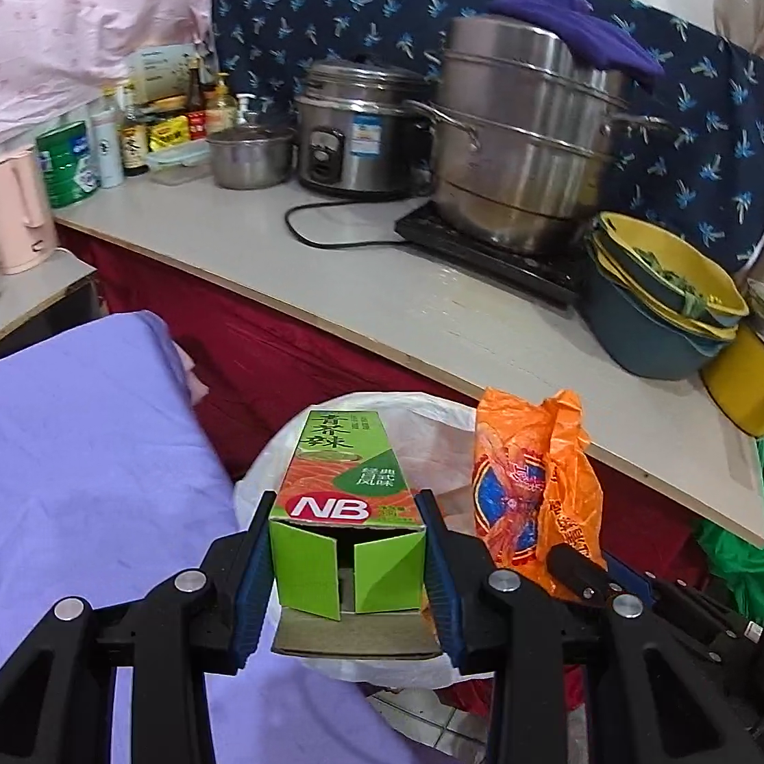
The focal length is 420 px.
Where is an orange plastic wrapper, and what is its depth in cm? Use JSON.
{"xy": [536, 488], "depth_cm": 22.4}
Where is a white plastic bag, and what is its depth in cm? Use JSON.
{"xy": [430, 432], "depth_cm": 41.5}
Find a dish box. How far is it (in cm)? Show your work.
Position in the image: (346, 528)
Edges: (270, 538), (425, 531)
Apparent size = sqrt((425 - 270)^2 + (538 - 531)^2) = 155 px
Real size ≈ 3.7 cm
Distance from the camera = focal length * real size / apparent size = 420 * 3.7 / 155 = 10.0 cm
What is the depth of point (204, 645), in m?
0.06
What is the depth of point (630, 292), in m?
0.38
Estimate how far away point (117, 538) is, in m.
0.30
